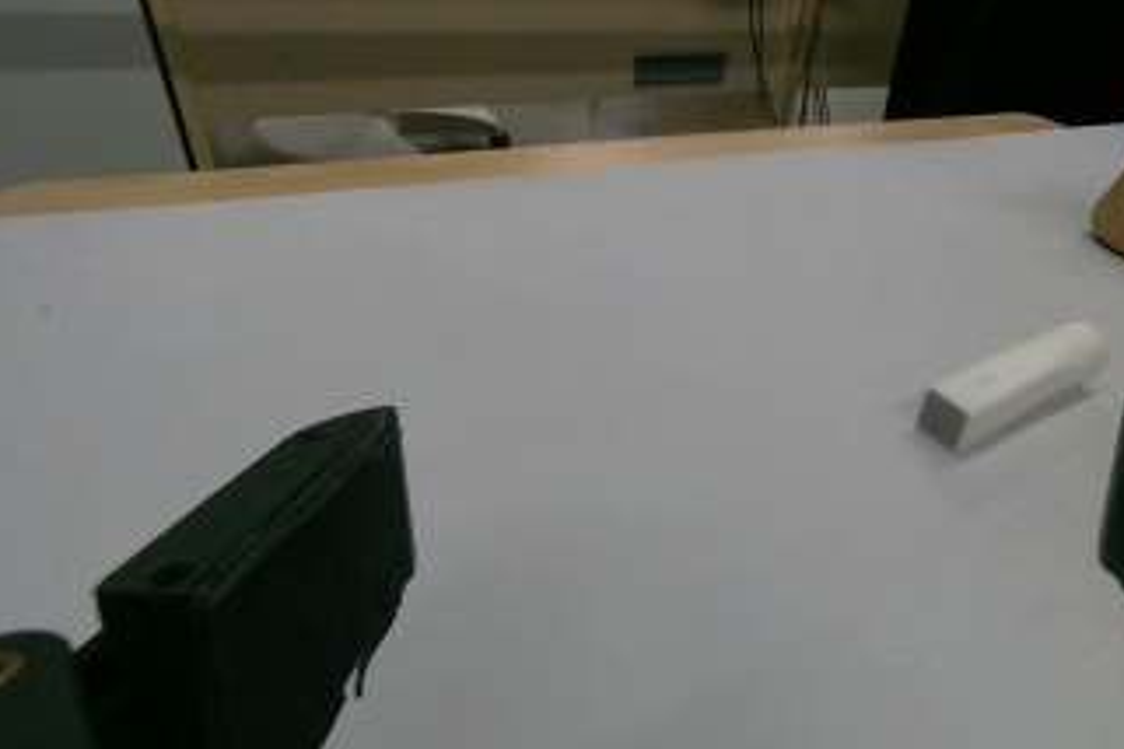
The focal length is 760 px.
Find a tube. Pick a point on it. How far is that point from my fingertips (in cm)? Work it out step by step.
Where the fingertips would meet: at (741, 439), depth ≈ 11.4 cm
Tube: at (1013, 383), depth ≈ 27.2 cm
Forward = object depth − fingertip depth = 27.2 − 11.4 = 15.8 cm
Right of the fingertips ≈ 11.1 cm
Down from the fingertips ≈ -1.0 cm
Total distance = √(forward² + right² + down²) = √(15.8² + 11.1² + (-1.0)²) = 19.3 cm
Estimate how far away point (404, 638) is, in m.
0.188
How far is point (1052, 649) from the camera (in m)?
0.205
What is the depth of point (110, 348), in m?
0.268
